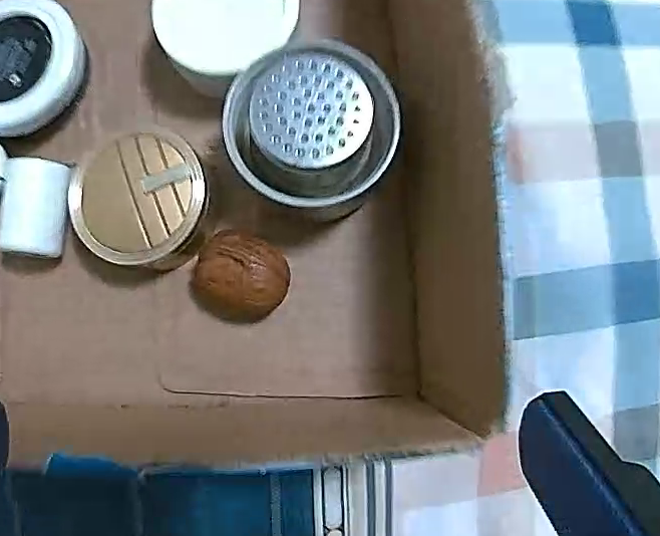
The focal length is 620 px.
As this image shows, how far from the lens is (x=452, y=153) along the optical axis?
0.212 metres

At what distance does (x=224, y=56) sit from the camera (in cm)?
24.4

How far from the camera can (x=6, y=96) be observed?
0.829 feet

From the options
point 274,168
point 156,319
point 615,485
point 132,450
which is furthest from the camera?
point 156,319

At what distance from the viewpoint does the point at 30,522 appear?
0.264m

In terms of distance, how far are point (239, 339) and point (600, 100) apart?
218 millimetres

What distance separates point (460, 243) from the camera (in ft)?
0.689

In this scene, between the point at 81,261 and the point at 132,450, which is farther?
the point at 81,261

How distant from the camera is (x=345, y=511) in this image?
0.894 feet

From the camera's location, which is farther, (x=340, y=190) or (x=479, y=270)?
(x=340, y=190)

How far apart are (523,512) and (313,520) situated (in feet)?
0.332

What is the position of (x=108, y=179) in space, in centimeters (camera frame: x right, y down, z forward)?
(-9.5, -3.8, 25.3)

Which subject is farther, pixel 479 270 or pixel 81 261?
pixel 81 261

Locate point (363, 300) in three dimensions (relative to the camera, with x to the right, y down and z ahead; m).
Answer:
(0.015, 0.015, 0.278)

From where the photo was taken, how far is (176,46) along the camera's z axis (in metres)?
0.244

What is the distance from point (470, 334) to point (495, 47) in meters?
0.164

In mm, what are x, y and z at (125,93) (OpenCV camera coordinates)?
(-100, -85, 284)

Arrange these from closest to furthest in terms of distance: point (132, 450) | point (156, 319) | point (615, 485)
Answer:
point (615, 485) < point (132, 450) < point (156, 319)

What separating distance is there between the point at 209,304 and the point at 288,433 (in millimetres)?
89

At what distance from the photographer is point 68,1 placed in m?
0.284

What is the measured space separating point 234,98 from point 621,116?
201mm

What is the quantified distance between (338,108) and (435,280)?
0.256 feet

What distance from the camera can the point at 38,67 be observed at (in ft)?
0.836
